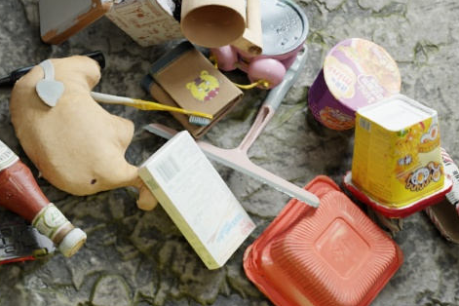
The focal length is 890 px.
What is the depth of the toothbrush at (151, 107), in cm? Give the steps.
Opposite edges: (90, 94), (211, 121)
Real size across the view: about 15.9 cm
Size in pixels = sqrt((211 - 90)^2 + (121 - 94)^2) = 124 px
Distance from the camera = focal length * real size / size in pixels = 890 * 15.9 / 124 = 114.1 cm
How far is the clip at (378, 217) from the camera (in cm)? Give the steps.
Opposite edges: (342, 180), (401, 232)
Real size across the view: about 10.5 cm
Size in pixels = sqrt((401 - 342)^2 + (232 - 180)^2) = 79 px
Distance from the camera = focal length * real size / size in pixels = 890 * 10.5 / 79 = 118.3 cm
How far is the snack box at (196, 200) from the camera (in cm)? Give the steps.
Opposite edges: (158, 148), (234, 252)
Real size across the view: about 16.0 cm
Size in pixels = sqrt((234 - 158)^2 + (252 - 148)^2) = 129 px
Distance from the camera = focal length * real size / size in pixels = 890 * 16.0 / 129 = 110.4 cm
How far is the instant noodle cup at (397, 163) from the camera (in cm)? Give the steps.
Opposite edges: (397, 94), (397, 218)
Real size across the view: about 15.9 cm
Size in pixels = 218 - 94 = 124 px
Distance from the camera = focal length * real size / size in pixels = 890 * 15.9 / 124 = 114.1 cm
